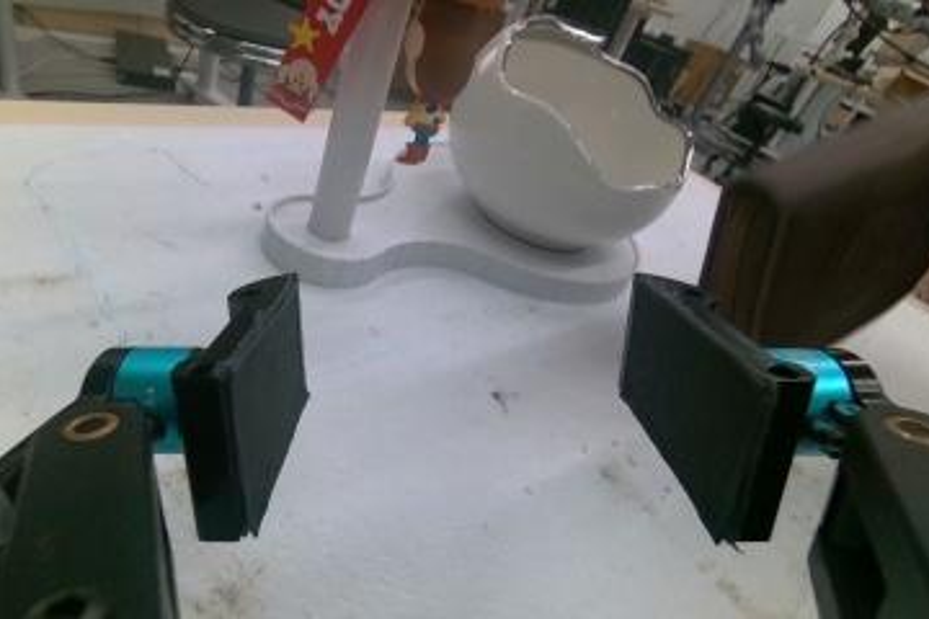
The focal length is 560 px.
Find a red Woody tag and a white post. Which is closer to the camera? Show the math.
Red Woody tag: at (318, 45), depth ≈ 19.2 cm
White post: at (367, 60), depth ≈ 21.9 cm
Compare the depths: 19.2 < 21.9
Closer: red Woody tag
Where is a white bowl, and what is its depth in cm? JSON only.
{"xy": [574, 150], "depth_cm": 26.1}
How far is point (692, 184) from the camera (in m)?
0.622
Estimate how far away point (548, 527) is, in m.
0.187
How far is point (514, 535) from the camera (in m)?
0.181
